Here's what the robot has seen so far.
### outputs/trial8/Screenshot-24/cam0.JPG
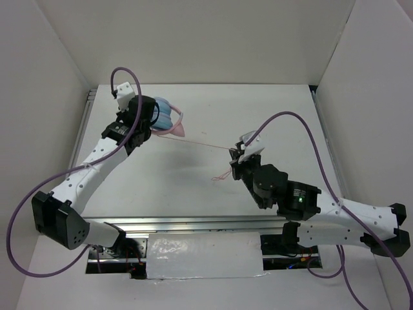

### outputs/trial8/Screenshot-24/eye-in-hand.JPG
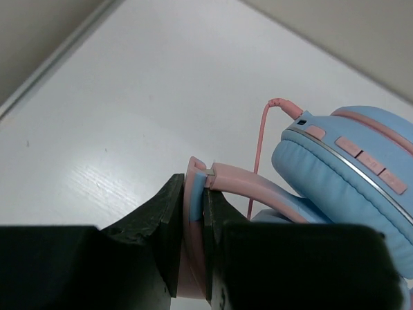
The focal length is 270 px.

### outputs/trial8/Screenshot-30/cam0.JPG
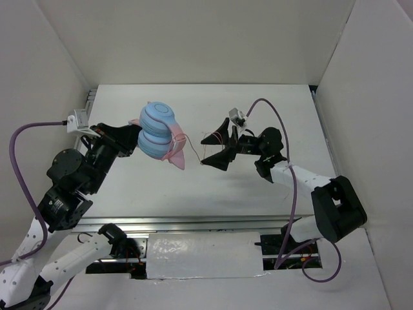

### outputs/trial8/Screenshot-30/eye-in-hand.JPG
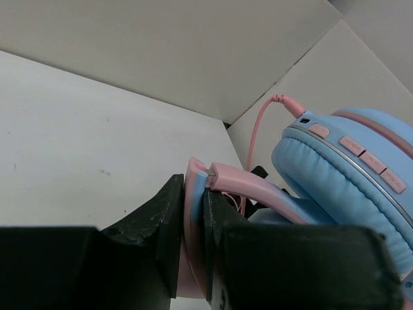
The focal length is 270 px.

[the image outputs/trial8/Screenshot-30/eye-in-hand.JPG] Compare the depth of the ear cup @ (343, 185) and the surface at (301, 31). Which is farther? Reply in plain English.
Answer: From the camera's viewpoint, the farther of the ear cup @ (343, 185) and the surface at (301, 31) is the surface at (301, 31).
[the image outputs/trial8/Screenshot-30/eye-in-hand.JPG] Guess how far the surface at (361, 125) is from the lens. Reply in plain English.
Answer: From where the picture was taken, the surface at (361, 125) is about 11.4 cm away.
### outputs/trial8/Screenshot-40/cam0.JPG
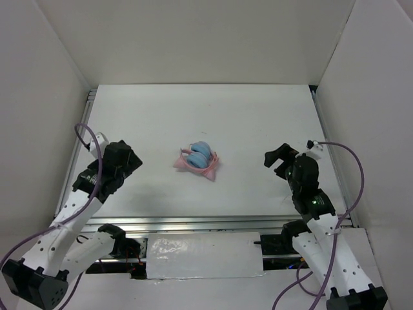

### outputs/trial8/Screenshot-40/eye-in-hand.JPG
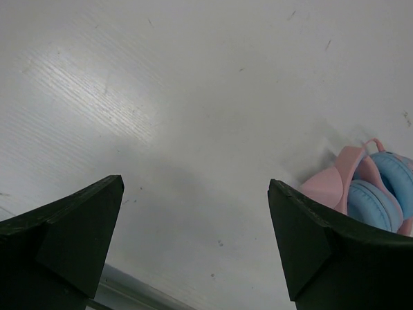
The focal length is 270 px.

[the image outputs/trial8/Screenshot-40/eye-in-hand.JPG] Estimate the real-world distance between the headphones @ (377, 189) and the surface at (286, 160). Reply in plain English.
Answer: The segment joining the headphones @ (377, 189) and the surface at (286, 160) has a length of 10.9 cm.
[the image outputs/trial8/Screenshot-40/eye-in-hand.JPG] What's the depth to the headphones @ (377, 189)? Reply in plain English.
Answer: The camera's distance to the headphones @ (377, 189) comes out to 31.9 cm.
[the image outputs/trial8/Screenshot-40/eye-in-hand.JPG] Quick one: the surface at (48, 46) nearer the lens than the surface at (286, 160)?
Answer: yes
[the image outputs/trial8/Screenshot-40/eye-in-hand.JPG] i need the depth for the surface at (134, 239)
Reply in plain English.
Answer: The depth of the surface at (134, 239) is 30.3 cm.
